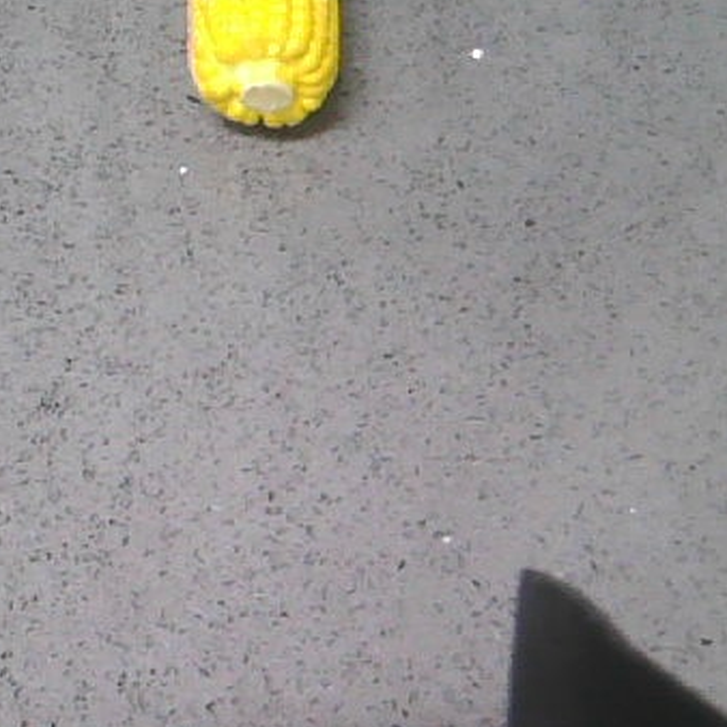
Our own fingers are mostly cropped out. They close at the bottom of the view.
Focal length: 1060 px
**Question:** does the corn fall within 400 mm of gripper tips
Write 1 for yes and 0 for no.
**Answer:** 1

